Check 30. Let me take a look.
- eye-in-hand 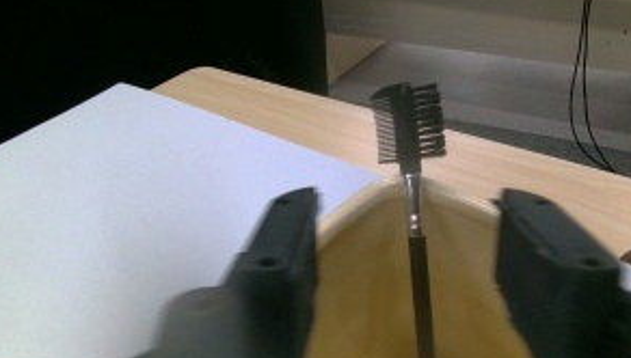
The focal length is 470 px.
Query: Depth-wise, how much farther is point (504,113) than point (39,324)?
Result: Approx. 129 cm.
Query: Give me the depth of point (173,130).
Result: Approx. 44 cm.
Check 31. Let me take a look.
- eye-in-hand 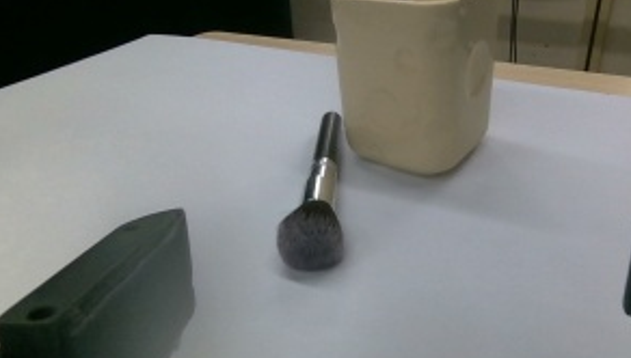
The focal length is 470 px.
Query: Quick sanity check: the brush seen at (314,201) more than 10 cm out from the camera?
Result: Yep.
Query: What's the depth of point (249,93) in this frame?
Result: Approx. 46 cm.
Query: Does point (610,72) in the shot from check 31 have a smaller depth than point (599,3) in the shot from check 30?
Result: Nope.
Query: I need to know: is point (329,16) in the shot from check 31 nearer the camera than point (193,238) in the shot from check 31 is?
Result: Nope.
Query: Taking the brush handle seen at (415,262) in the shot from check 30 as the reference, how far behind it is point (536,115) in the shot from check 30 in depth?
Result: Approx. 135 cm.
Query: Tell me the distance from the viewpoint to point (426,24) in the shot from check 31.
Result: Approx. 24 cm.
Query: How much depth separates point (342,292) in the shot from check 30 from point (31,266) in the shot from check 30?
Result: Approx. 17 cm.
